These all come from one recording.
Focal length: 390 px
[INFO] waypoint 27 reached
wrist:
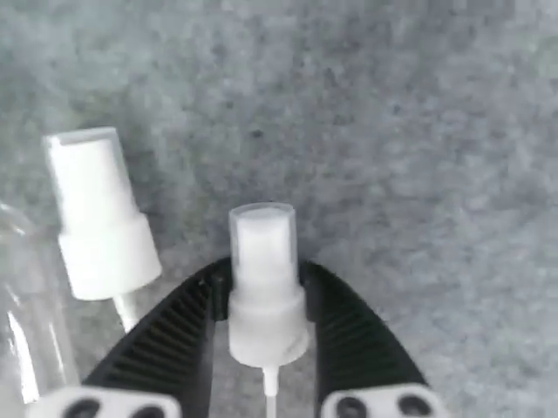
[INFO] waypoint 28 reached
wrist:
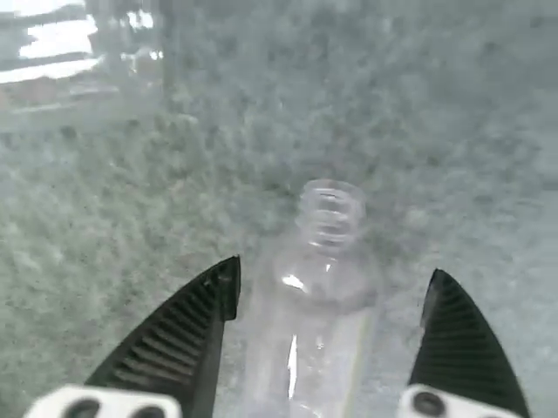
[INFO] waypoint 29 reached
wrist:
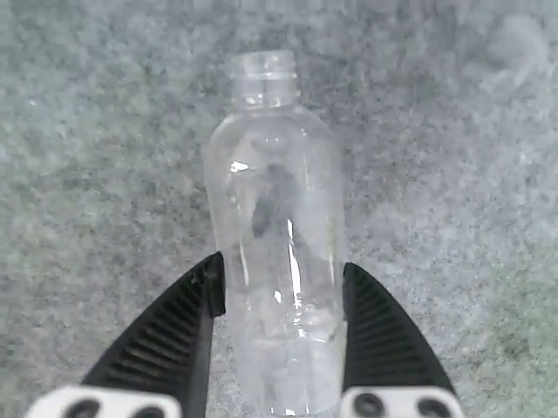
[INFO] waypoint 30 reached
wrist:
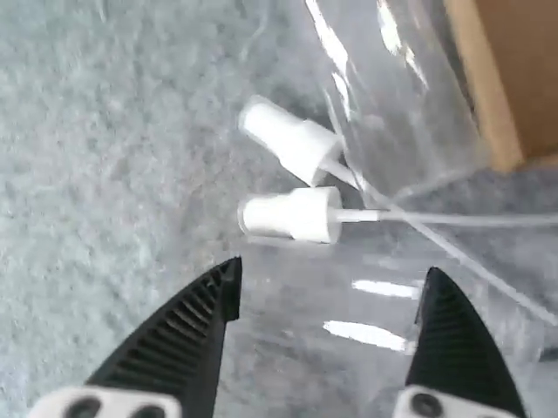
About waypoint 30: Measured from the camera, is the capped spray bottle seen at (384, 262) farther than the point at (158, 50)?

no

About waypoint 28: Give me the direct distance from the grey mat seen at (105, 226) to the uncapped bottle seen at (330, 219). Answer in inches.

3.2

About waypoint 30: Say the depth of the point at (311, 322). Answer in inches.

7.1

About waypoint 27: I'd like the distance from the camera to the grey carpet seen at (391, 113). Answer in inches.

4.3

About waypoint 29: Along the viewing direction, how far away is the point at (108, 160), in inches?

5.1

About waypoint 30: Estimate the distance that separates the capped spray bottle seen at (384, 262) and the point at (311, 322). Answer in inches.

1.8

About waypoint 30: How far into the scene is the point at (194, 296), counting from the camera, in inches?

4.3

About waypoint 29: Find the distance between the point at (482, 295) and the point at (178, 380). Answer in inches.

4.9

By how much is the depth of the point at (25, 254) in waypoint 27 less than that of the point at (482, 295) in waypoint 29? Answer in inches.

1.5

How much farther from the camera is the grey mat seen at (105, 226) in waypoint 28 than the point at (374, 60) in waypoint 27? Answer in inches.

1.4

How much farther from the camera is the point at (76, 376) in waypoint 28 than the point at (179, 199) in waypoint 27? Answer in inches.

1.9

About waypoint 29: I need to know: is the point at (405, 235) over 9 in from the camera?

no

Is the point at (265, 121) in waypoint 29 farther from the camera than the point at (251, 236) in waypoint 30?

no

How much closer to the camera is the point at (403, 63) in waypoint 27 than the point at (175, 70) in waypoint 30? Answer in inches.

3.4

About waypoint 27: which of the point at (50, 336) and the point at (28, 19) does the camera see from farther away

point at (50, 336)

